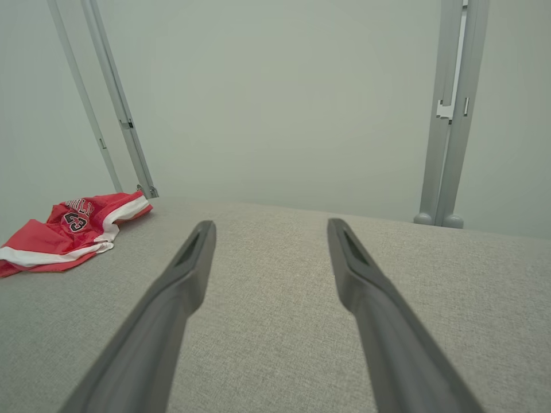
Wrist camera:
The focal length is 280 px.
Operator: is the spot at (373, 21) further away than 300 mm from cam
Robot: Yep.
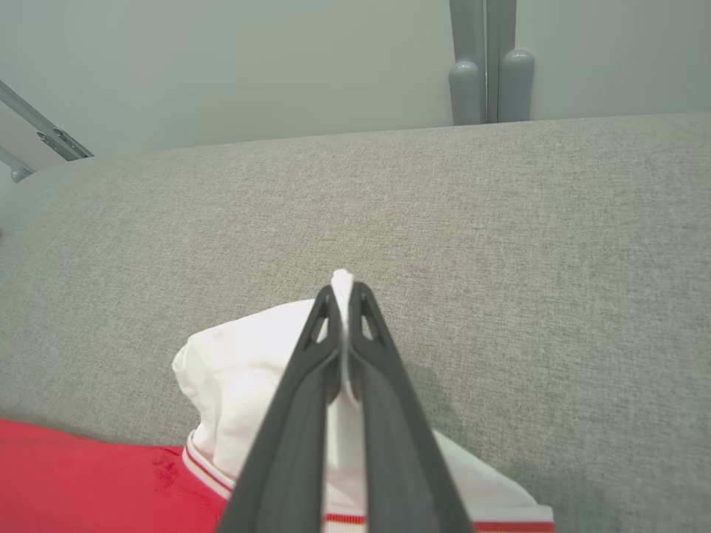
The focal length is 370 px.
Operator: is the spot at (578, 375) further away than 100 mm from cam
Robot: Yep.
